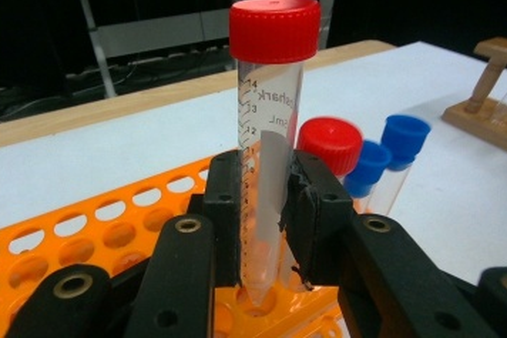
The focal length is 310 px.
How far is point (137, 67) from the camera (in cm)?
202.9
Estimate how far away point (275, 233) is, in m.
0.09
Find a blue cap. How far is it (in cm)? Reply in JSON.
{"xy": [408, 129], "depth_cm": 11.9}
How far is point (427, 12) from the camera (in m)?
1.01
